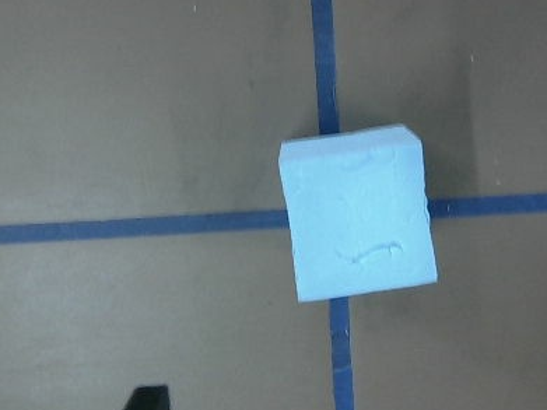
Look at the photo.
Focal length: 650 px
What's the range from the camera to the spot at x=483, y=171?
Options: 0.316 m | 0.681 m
0.316 m
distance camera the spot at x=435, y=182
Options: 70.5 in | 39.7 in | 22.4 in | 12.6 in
12.6 in
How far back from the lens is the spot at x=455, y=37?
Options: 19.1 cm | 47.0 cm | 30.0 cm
30.0 cm
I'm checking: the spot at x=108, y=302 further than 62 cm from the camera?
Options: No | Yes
No
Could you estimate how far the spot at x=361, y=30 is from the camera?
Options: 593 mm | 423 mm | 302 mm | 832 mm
302 mm
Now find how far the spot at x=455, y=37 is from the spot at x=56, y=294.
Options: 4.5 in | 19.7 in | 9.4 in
9.4 in
